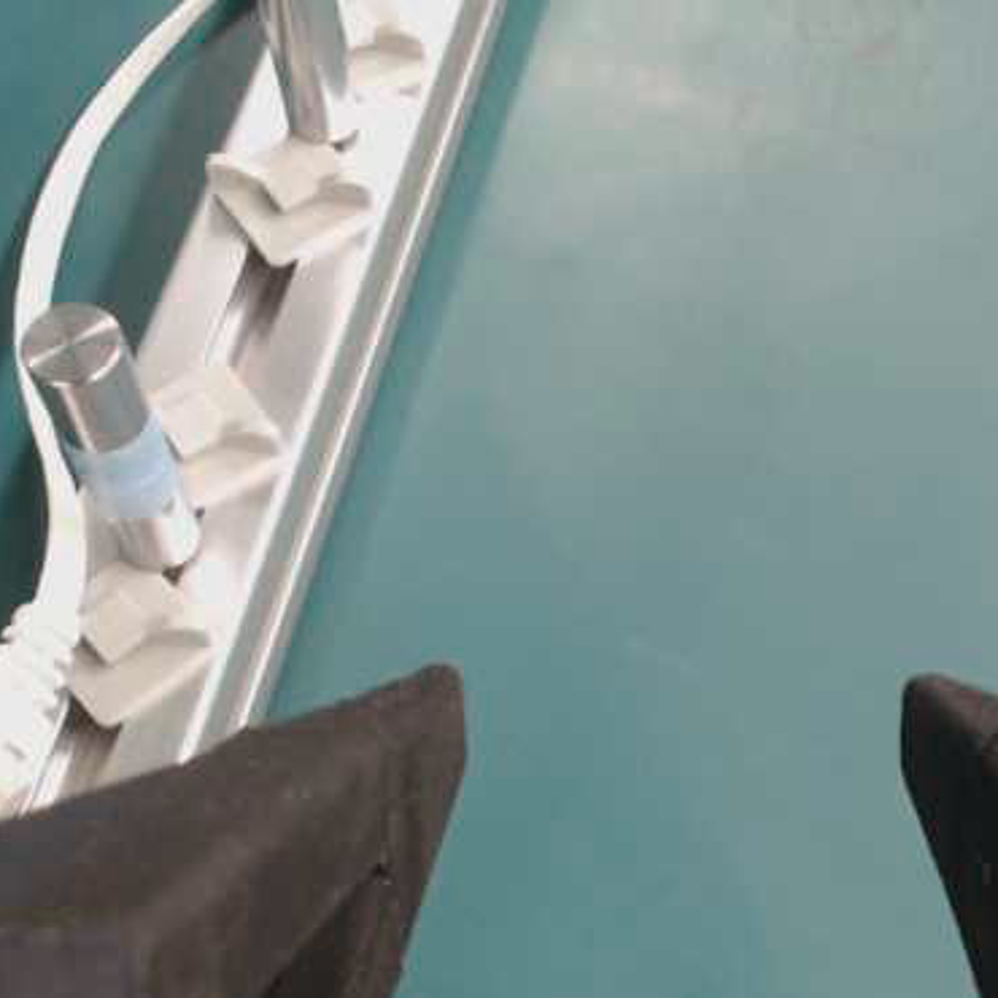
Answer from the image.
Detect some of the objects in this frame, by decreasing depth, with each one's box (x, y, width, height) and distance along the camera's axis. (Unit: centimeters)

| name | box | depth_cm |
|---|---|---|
| aluminum rail | [32, 0, 472, 806] | 26.7 |
| silver metal cylinder | [259, 0, 97, 146] | 26.2 |
| silver metal cylinder | [22, 305, 178, 267] | 20.3 |

